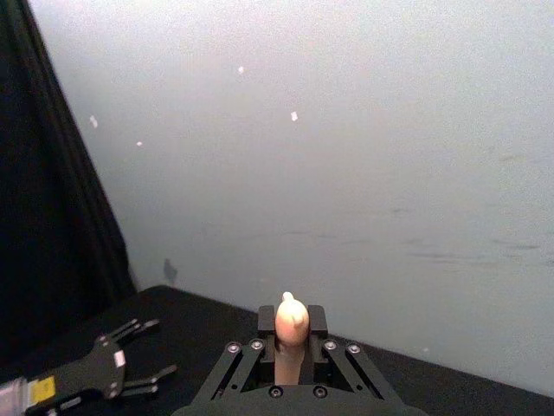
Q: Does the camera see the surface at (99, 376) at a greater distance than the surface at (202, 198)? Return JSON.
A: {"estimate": false}
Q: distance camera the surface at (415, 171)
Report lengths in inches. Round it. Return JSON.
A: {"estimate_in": 16}
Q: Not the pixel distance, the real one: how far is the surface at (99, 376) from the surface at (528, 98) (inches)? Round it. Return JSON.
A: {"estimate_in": 20}
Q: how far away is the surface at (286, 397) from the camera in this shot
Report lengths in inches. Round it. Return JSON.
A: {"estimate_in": 4}
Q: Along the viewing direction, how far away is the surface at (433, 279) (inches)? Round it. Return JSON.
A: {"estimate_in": 17}
